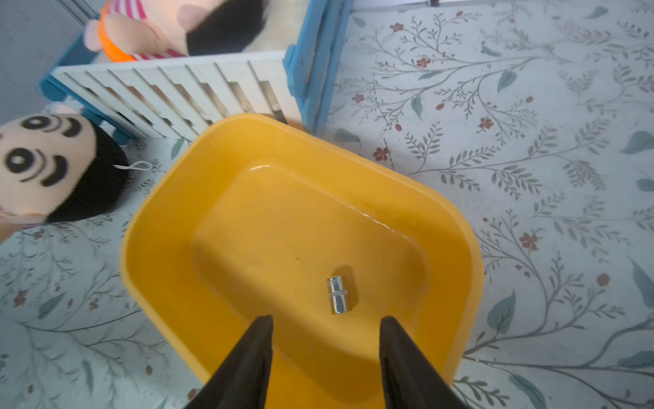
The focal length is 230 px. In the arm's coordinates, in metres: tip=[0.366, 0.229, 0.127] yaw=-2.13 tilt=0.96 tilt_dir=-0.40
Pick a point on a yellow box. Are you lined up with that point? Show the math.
Yellow box: pixel (271, 212)
Where the gripper would land if it went straight down: (351, 329)
Offset right in the picture ≈ -0.078 m
Offset up in the picture ≈ 0.100 m
Picture right, in the arm's axes = (cos(yaw), sin(yaw)) = (cos(-2.13), sin(-2.13)) = (-0.531, -0.848)
Picture up, in the arm's axes = (-sin(yaw), cos(yaw)) = (0.848, -0.531)
Move = offset right × picture right + offset up × picture up = -0.078 × (-0.531, -0.848) + 0.100 × (0.848, -0.531) = (0.126, 0.013) m
Target = tip + move = (0.366, 0.229) + (0.126, 0.013) = (0.492, 0.242) m
Distance to move = √(0.126² + 0.013²) = 0.127 m
Lined up (within 0.02 m)? 0.127 ≥ 0.02, so no
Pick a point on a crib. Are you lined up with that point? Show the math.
Crib: pixel (157, 98)
Where the gripper would land if it went straight down: (351, 329)
Offset right in the picture ≈ -0.193 m
Offset up in the picture ≈ 0.204 m
Picture right, in the arm's axes = (cos(yaw), sin(yaw)) = (cos(-2.13), sin(-2.13)) = (-0.531, -0.848)
Picture up, in the arm's axes = (-sin(yaw), cos(yaw)) = (0.848, -0.531)
Move = offset right × picture right + offset up × picture up = -0.193 × (-0.531, -0.848) + 0.204 × (0.848, -0.531) = (0.275, 0.055) m
Target = tip + move = (0.366, 0.229) + (0.275, 0.055) = (0.641, 0.284) m
Distance to move = √(0.275² + 0.055²) = 0.280 m
Lined up (within 0.02 m)? 0.280 ≥ 0.02, so no
